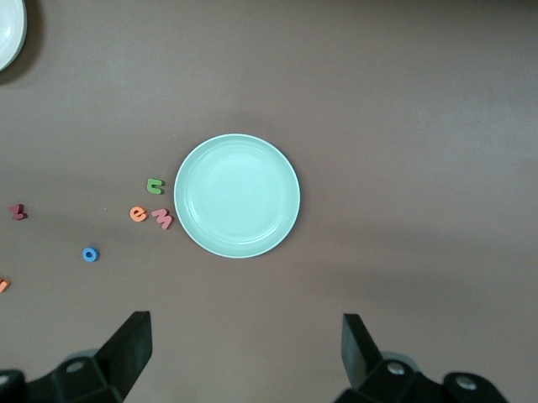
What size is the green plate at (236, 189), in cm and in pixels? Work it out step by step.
True size ≈ 19.8 cm
Edges: (174, 195), (299, 195)
Size in the image = 299 − 174 = 125 px
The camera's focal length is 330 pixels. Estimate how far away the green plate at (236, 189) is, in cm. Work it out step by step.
Distance from the camera = focal length × true size / size in the image = 330 × 19.8 / 125 = 52.3 cm
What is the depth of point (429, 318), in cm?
55.8
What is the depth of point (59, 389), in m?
0.10
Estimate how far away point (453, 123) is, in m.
0.50
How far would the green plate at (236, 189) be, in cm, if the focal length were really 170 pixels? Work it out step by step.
Distance from the camera = focal length × true size / size in the image = 170 × 19.8 / 125 = 26.9 cm
